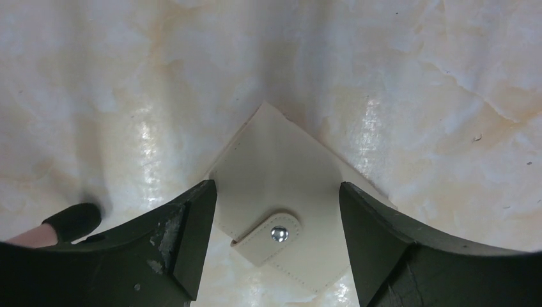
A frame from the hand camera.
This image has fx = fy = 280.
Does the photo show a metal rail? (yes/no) no
Where in the image can you see the metal snap? (277, 234)
How much distance separates the camera from point (47, 139) (inches)? Round it. 6 inches
Can you see the card holder? (yes/no) yes
